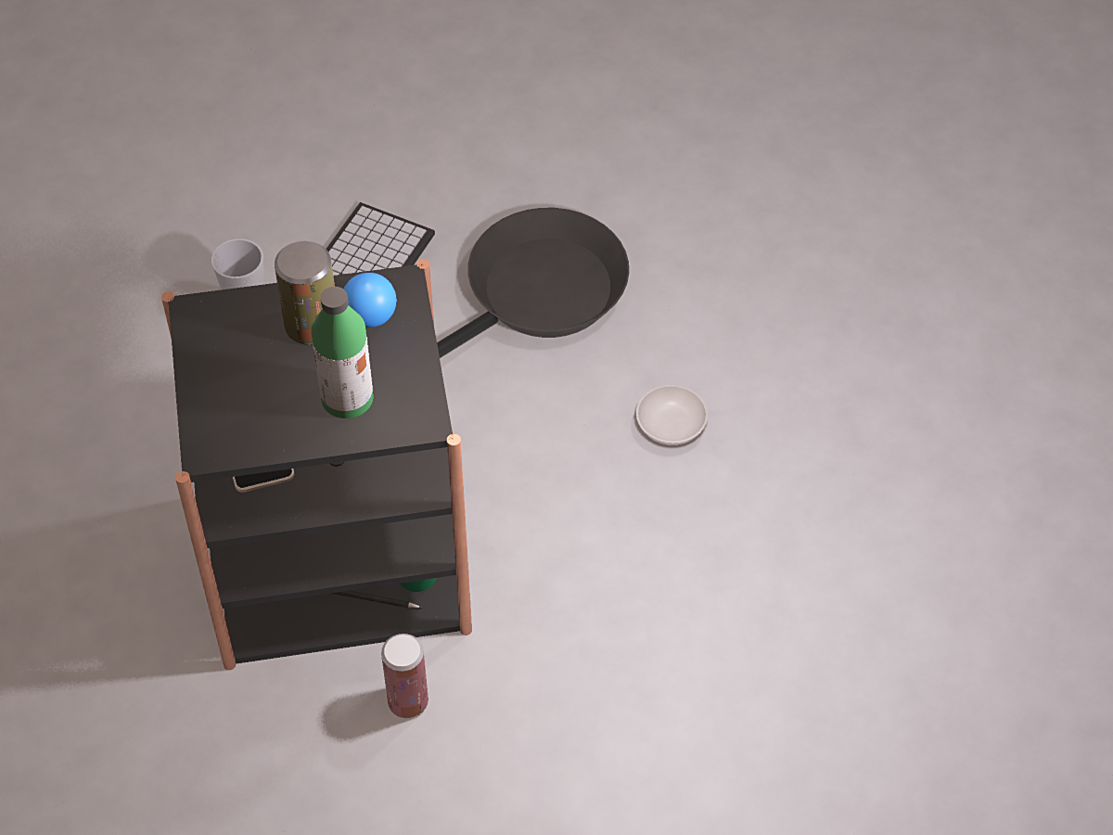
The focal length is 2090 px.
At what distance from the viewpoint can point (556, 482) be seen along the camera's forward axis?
293.0 cm

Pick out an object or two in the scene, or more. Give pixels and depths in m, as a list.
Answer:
- can (404, 675): 2.618 m
- ball (371, 298): 2.483 m

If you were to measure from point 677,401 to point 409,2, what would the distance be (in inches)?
36.82

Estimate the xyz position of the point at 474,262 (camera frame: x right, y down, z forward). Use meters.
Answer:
(-0.122, -0.232, 3.119)

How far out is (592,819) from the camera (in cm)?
263.0

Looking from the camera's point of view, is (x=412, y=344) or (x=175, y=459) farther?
(x=175, y=459)

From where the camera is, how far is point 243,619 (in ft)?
9.135

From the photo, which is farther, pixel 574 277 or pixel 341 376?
pixel 574 277

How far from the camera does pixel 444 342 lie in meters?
2.997

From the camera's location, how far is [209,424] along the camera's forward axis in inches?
96.35

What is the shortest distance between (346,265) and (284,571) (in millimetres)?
643

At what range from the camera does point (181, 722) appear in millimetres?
2709

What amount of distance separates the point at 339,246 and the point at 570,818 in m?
0.993

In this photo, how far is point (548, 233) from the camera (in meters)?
3.186

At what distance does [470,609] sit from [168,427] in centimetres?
55.7

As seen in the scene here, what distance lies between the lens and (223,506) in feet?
8.367

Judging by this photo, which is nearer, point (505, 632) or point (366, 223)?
point (505, 632)

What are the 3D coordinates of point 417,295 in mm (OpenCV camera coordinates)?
(-170, -149, 2562)
